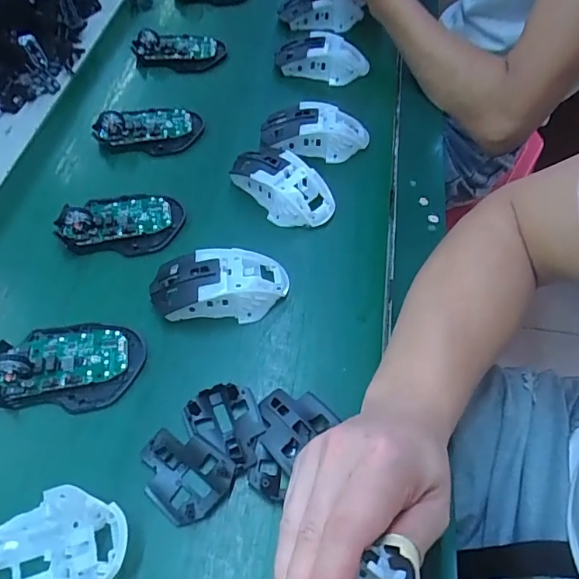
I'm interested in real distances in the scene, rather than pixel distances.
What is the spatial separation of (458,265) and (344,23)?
0.43 m

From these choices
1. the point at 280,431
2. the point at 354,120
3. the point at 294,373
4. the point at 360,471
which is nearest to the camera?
the point at 360,471

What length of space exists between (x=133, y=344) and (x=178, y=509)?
0.446 feet

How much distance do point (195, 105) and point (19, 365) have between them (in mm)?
410

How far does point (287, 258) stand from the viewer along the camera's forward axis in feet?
1.49

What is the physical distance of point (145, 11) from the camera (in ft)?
2.29

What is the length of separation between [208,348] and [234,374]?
34 millimetres

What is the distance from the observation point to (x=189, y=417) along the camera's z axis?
0.37 meters

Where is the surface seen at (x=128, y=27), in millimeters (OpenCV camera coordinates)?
(-221, -359, 673)

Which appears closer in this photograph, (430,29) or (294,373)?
(294,373)

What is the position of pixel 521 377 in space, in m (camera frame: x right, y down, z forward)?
(0.225, 0.086, 0.477)

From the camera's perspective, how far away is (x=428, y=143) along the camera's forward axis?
556mm

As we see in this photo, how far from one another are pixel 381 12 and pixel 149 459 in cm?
60.6

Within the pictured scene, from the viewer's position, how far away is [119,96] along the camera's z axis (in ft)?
1.91

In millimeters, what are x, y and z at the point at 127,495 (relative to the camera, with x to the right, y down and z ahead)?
(-116, 148, 352)

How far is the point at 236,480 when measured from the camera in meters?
0.35

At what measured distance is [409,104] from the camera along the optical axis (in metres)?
0.59

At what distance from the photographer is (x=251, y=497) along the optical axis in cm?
34.6

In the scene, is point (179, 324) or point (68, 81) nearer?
point (179, 324)

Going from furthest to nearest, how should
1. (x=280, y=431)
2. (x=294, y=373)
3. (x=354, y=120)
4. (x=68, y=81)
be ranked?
1. (x=68, y=81)
2. (x=354, y=120)
3. (x=294, y=373)
4. (x=280, y=431)

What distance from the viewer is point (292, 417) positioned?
360 millimetres

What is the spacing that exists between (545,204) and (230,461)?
0.976 feet

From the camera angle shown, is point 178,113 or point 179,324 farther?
point 178,113
